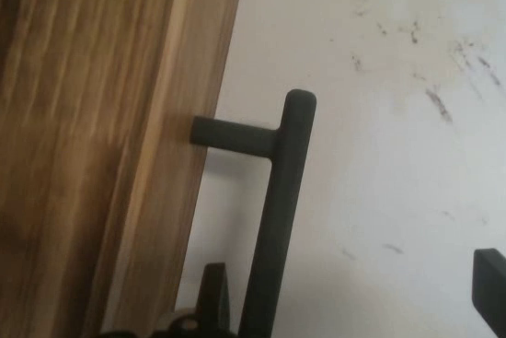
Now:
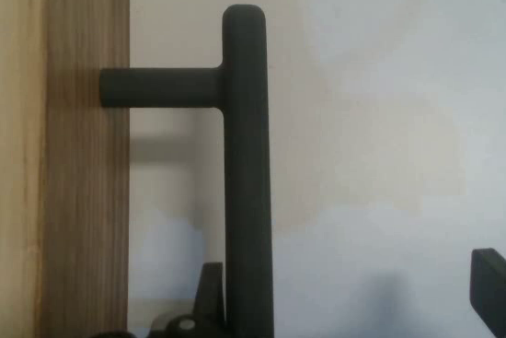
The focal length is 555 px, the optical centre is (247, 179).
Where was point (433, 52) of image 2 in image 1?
out of view
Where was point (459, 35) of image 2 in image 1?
out of view
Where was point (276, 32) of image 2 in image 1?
out of view
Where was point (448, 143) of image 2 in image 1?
out of view
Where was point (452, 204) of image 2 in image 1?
out of view
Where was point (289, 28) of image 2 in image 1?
out of view
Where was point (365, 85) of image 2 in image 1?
out of view
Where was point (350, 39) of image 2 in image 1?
out of view
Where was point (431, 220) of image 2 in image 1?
out of view
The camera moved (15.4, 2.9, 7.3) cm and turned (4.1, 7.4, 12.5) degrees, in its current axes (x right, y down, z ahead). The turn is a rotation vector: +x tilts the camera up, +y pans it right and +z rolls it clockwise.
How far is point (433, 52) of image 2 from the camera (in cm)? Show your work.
Same point in image 1: out of view, so can't triangulate
Depth by eye ≈ 26.0 cm
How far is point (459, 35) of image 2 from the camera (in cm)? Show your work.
Same point in image 1: out of view, so can't triangulate
Depth by eye ≈ 26.2 cm
